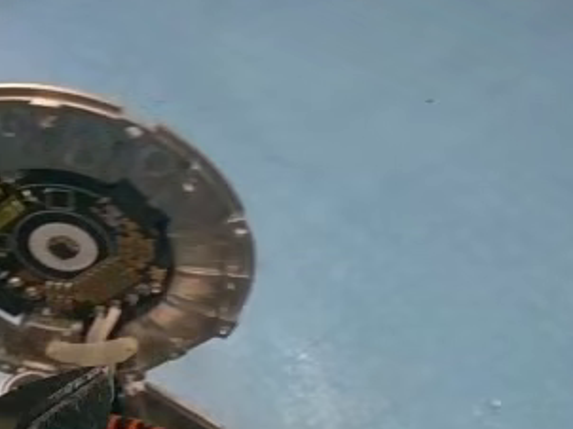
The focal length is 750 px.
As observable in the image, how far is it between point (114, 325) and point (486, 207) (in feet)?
0.620

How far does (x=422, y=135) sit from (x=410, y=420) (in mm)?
172

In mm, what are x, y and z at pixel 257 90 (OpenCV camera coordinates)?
(-16, -66, 416)

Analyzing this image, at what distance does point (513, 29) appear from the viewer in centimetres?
46.2

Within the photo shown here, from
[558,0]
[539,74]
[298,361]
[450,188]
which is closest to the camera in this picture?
[298,361]

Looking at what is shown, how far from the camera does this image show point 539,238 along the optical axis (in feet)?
1.034

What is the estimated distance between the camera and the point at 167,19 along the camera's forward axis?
1.575ft

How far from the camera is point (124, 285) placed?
196mm

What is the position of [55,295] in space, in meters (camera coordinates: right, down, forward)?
(-0.061, 0.022, 0.197)

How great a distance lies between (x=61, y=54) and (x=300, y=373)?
27.6 cm

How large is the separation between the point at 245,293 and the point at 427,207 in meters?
0.158

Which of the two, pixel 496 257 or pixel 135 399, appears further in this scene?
pixel 496 257

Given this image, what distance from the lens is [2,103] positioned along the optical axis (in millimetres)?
155

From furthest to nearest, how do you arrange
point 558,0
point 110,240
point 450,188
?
1. point 558,0
2. point 450,188
3. point 110,240

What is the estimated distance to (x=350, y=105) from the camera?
15.78 inches

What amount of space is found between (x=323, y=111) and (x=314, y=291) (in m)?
0.133

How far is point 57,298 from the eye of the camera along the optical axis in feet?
0.649

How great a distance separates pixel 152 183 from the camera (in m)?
0.171

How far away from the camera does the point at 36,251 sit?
0.615ft

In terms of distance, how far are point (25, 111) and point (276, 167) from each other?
21.0 cm

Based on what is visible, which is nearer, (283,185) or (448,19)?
(283,185)

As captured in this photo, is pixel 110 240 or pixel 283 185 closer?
pixel 110 240

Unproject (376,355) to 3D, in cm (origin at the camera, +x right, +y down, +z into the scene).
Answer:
(3.2, 5.1, 26.6)
